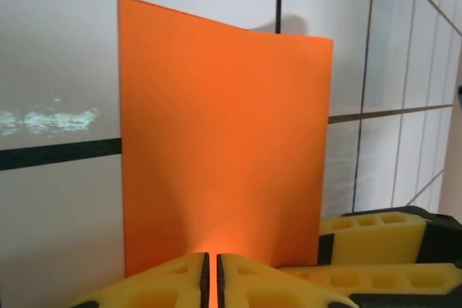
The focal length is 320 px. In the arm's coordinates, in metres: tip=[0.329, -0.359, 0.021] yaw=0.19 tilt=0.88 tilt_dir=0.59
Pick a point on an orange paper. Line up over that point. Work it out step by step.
Orange paper: at (225, 102)
Where the gripper would land: (189, 256)
Error right in the picture ~ 0.015 m
Error up in the picture ~ 0.048 m
Picture right, in the arm's axes = (cos(yaw), sin(yaw)) = (cos(0.19), sin(0.19)) = (0.982, 0.189)
Picture up, in the arm's axes = (-sin(yaw), cos(yaw)) = (-0.189, 0.982)
Move = error right * picture right + error up * picture up = 0.015 * (0.982, 0.189) + 0.048 * (-0.189, 0.982) = (0.006, 0.050) m
New position = tip + move = (0.329, -0.359) + (0.006, 0.050) = (0.335, -0.309) m
Distance to move = sqrt(0.006**2 + 0.050**2) = 0.050 m
Already lined up (within 0.02 m)? 0.050 >= 0.02, so no
